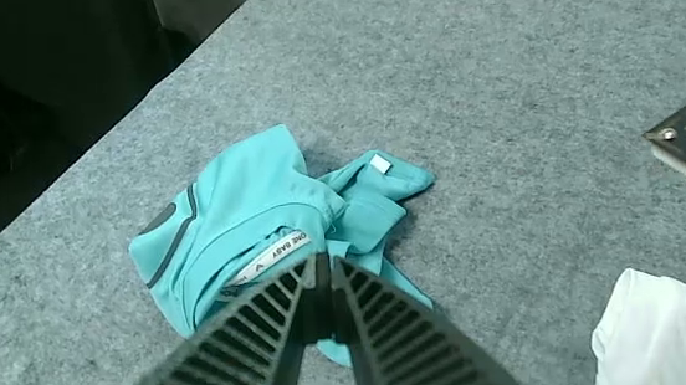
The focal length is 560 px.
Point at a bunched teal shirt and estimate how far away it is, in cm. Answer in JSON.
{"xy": [255, 229], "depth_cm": 34.5}
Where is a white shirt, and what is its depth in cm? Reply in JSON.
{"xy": [676, 352], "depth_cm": 28.2}
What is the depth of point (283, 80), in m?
0.488
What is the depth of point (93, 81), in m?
0.753
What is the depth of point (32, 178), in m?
1.016
